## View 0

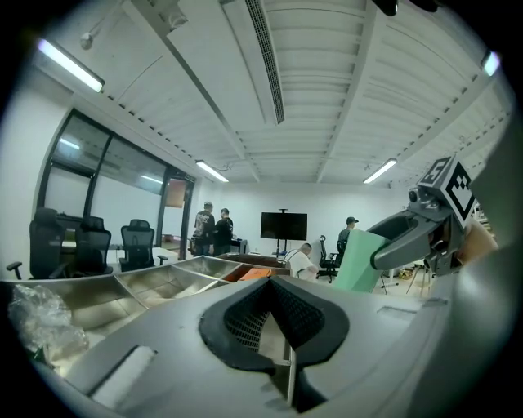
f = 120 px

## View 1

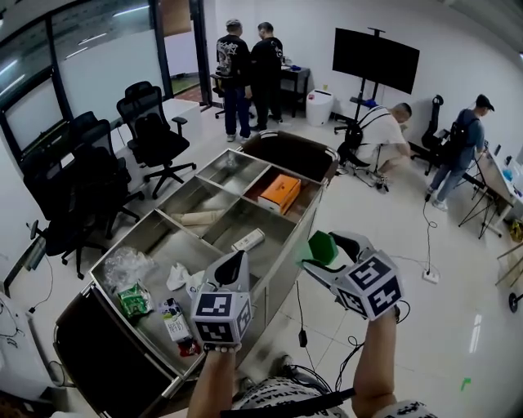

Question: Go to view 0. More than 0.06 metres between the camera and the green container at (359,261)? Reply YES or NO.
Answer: YES.

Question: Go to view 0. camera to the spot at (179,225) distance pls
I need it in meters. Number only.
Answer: 3.18

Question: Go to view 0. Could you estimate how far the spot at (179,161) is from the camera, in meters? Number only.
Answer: 2.62

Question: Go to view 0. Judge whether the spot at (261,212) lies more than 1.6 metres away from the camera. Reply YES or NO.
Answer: YES.

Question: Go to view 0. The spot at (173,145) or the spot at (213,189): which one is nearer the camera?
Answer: spot at (173,145)

